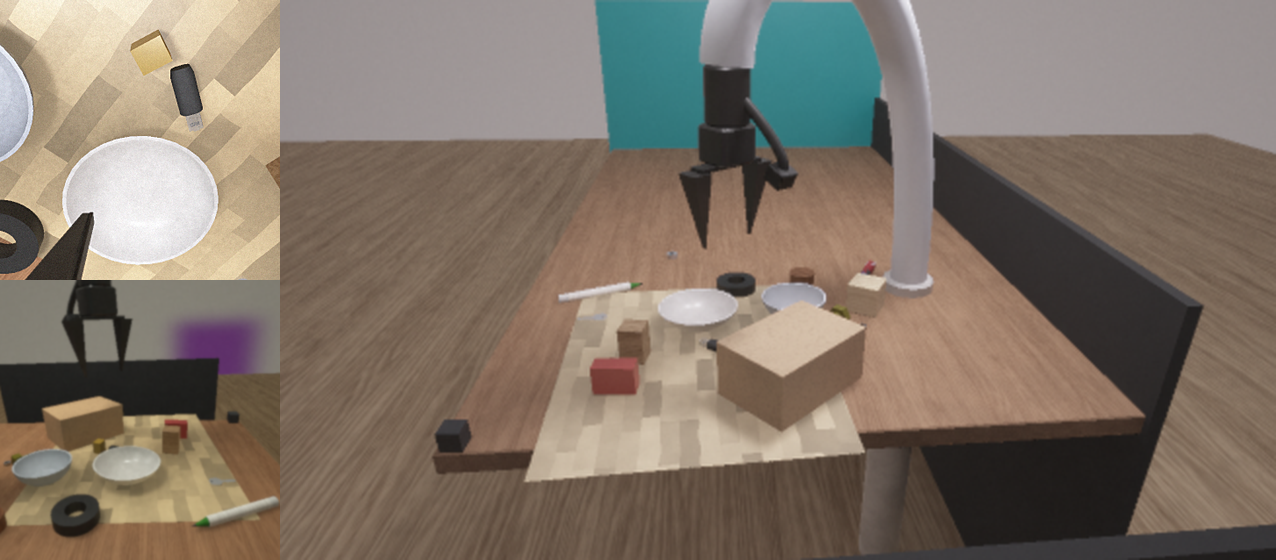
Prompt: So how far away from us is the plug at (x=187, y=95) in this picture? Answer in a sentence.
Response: Its depth is about 26.3 cm.

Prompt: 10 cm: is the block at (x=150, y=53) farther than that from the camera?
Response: Yes

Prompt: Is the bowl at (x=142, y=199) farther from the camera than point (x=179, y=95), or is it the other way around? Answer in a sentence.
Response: It would be the bowl at (x=142, y=199).

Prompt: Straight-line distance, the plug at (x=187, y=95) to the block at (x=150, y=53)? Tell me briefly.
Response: Around 4.6 cm.

